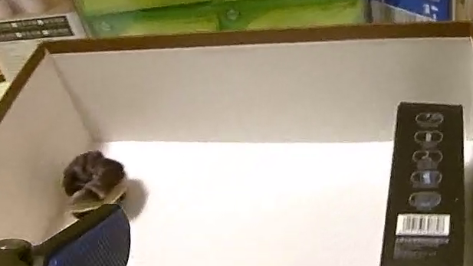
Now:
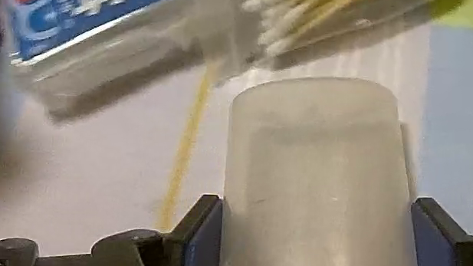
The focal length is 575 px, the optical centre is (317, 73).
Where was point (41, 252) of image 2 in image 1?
out of view
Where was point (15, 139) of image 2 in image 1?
out of view
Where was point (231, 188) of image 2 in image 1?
out of view
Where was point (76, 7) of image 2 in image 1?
out of view
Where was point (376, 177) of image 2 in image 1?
out of view
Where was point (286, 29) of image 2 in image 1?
out of view
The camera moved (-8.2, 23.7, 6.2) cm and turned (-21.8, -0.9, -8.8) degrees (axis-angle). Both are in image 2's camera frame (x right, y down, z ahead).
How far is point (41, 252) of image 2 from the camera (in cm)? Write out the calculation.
Same point in image 1: out of view, so can't triangulate
Depth ≈ 16.6 cm
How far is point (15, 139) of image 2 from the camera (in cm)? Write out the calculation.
Same point in image 1: out of view, so can't triangulate
Depth ≈ 18.9 cm
